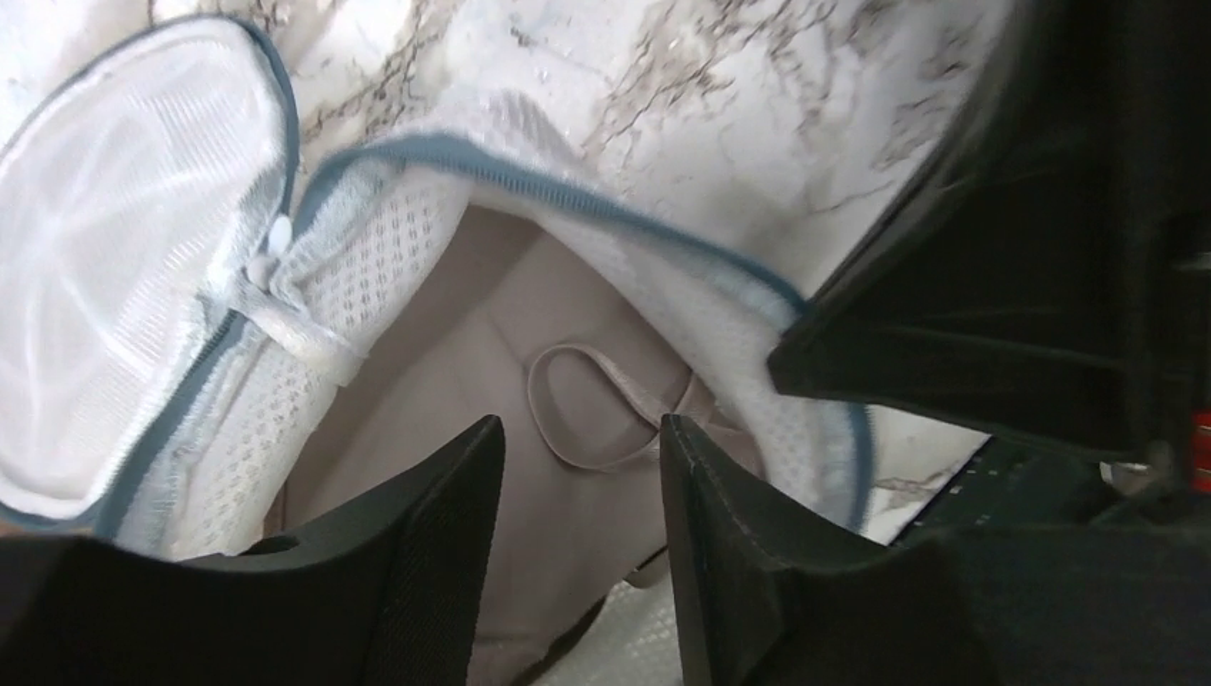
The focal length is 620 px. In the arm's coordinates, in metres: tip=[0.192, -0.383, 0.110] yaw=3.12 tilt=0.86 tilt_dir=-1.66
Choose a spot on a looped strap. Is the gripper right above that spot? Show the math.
Looped strap: at (591, 408)
Going straight down, the gripper lands at: (572, 397)
Error right in the image ~ 0.007 m
Error up in the image ~ -0.004 m
Image right, in the arm's axes = (cos(yaw), sin(yaw)) = (cos(3.12), sin(3.12)) = (-1.000, 0.022)
Image up, in the arm's axes = (-sin(yaw), cos(yaw)) = (-0.022, -1.000)
Move = error right * image right + error up * image up = 0.007 * (-1.000, 0.022) + (-0.004) * (-0.022, -1.000) = (-0.007, 0.004) m
Target = tip + move = (0.192, -0.383) + (-0.007, 0.004) = (0.185, -0.379) m
Length of the move = sqrt((-0.007)**2 + 0.004**2) = 0.008 m
Lined up (within 0.02 m)? 0.008 < 0.02, so yes
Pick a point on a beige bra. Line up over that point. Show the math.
Beige bra: at (470, 358)
Going straight down, the gripper lands at: (572, 397)
Error right in the image ~ -0.036 m
Error up in the image ~ 0.015 m
Image right, in the arm's axes = (cos(yaw), sin(yaw)) = (cos(3.12), sin(3.12)) = (-1.000, 0.022)
Image up, in the arm's axes = (-sin(yaw), cos(yaw)) = (-0.022, -1.000)
Move = error right * image right + error up * image up = -0.036 * (-1.000, 0.022) + 0.015 * (-0.022, -1.000) = (0.036, -0.016) m
Target = tip + move = (0.192, -0.383) + (0.036, -0.016) = (0.228, -0.399) m
Length of the move = sqrt(0.036**2 + (-0.016)**2) = 0.039 m
Lined up before the move (within 0.02 m)? 0.039 >= 0.02, so no
